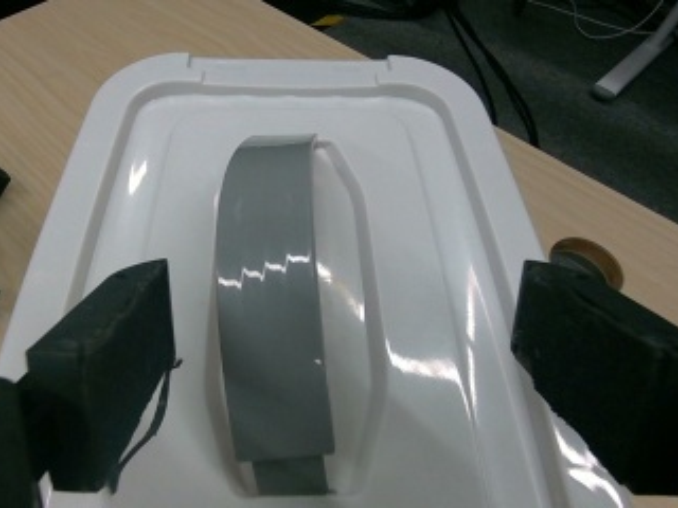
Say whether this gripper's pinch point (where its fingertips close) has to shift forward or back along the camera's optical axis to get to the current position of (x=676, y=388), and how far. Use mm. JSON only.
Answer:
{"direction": "back", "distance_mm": 46}

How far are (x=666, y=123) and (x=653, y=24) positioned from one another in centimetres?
54.2

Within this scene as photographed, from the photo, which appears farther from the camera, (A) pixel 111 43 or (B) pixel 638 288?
(A) pixel 111 43

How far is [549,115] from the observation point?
1.443 metres

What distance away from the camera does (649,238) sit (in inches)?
13.92

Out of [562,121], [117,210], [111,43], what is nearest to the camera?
[117,210]

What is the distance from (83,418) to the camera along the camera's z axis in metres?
0.063

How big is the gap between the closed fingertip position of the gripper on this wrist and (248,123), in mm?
135

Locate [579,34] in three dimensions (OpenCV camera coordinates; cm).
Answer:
(85.1, -78.1, 170.2)

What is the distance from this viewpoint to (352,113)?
0.748ft

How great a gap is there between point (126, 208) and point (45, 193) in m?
0.183

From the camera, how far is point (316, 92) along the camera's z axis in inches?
8.89

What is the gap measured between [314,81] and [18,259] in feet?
0.741

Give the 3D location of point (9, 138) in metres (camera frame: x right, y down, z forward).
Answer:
(-0.262, -0.092, 0.343)

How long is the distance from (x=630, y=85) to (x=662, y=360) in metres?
1.829

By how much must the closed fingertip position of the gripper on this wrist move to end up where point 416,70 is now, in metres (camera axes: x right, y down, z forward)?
(0.039, -0.101, 0.123)

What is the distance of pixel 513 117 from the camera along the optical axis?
1422 millimetres

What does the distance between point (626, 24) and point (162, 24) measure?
190.7 centimetres

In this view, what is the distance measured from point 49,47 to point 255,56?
0.193 m

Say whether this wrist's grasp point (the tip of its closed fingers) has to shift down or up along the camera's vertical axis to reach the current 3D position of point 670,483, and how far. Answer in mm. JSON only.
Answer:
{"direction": "down", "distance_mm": 25}

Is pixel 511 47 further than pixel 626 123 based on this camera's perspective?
Yes

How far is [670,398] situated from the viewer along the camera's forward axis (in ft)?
0.219

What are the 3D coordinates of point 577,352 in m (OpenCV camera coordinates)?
(0.040, 0.017, 0.081)

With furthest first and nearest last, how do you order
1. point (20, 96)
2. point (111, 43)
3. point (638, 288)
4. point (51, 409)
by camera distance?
point (111, 43) → point (20, 96) → point (638, 288) → point (51, 409)

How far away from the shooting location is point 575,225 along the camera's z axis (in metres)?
0.353

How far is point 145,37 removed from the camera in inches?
16.97

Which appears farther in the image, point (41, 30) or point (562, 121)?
point (562, 121)
